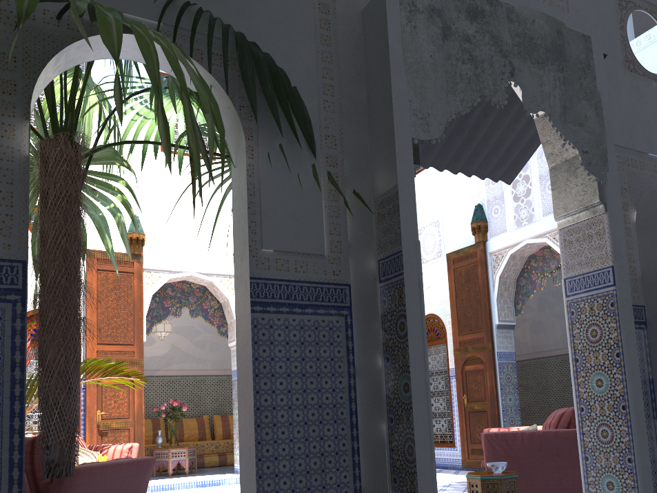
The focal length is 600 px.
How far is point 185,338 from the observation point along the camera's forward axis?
896 centimetres

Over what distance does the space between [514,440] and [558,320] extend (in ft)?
17.7

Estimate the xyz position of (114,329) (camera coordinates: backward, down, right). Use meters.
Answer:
(-6.23, 0.86, -2.22)

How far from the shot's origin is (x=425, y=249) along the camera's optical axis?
7.75 meters

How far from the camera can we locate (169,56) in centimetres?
169

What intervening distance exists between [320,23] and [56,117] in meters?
1.09

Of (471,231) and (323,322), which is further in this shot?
(471,231)

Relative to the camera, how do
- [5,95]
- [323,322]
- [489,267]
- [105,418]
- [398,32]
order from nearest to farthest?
[5,95] < [323,322] < [398,32] < [105,418] < [489,267]

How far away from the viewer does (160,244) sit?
6.81 metres

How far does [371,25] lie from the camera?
105 inches

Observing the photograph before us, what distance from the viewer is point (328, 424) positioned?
214cm

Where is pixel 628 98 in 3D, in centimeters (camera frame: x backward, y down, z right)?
(-355, -82, 169)

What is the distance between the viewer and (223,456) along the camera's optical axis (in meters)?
8.05

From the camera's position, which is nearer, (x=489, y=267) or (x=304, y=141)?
(x=304, y=141)

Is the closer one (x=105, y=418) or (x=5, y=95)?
(x=5, y=95)

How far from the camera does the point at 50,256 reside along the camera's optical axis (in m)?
2.20

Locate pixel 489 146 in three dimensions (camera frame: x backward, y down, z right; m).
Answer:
(-3.69, -0.58, 0.95)

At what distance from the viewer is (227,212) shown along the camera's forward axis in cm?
730

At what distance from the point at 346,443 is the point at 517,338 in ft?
25.0

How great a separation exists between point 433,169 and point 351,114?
5348 mm

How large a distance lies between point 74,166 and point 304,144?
0.87 meters

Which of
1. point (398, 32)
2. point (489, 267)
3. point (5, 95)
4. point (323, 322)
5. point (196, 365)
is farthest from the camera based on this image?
point (196, 365)

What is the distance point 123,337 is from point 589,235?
4884mm
